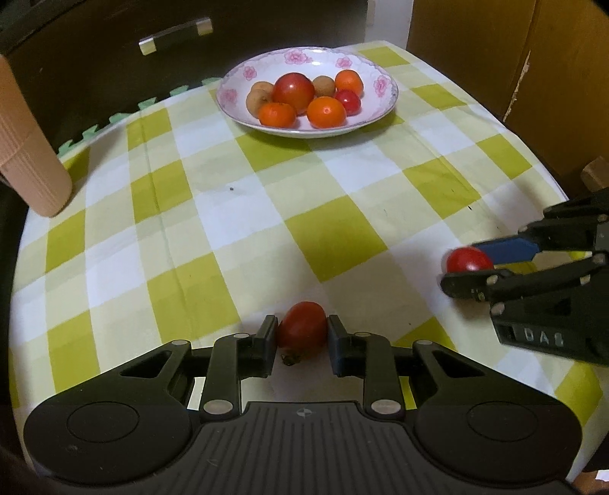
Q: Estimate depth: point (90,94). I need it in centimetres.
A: 24.7 cm.
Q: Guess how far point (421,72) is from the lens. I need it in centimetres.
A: 31.7 cm.
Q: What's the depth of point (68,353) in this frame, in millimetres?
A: 154 mm.
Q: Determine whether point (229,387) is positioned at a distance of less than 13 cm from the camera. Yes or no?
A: Yes.
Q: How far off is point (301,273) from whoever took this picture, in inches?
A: 7.5 in.
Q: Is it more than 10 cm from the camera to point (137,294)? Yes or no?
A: Yes.
